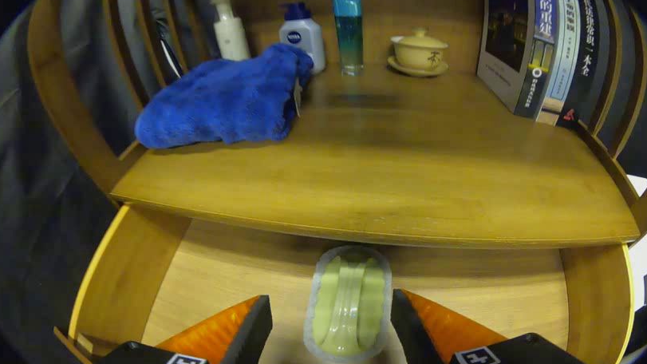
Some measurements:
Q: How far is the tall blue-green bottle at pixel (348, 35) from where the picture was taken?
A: approx. 32 centimeters
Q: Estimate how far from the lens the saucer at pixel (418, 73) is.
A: approx. 33 centimeters
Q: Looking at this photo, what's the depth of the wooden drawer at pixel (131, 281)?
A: approx. 20 centimeters
